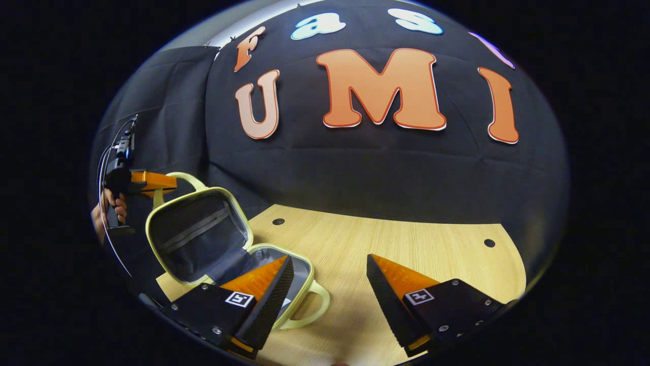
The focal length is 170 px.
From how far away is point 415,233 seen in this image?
494mm

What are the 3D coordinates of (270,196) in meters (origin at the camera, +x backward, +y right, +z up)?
(-0.733, -0.269, -0.054)

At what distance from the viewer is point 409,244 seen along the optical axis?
450 millimetres

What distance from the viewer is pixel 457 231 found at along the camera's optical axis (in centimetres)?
45.1

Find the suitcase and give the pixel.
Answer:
[203,239]

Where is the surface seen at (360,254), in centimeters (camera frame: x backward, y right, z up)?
(-43.7, 9.3, -22.5)

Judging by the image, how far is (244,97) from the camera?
0.533 metres

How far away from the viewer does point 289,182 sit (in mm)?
641

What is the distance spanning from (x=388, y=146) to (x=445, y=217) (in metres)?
0.369

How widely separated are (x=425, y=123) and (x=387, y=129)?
0.112m

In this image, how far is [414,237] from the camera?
47.6 centimetres

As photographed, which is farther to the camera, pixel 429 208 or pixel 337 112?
pixel 429 208

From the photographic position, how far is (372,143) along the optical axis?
44.7cm

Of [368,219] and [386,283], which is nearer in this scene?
[386,283]

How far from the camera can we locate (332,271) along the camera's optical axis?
1.260 feet

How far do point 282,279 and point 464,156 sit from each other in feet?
1.733

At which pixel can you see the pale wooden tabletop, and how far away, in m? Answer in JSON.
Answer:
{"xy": [386, 244], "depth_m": 0.467}

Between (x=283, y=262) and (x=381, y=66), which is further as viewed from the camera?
(x=381, y=66)

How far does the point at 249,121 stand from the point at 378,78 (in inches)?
20.19
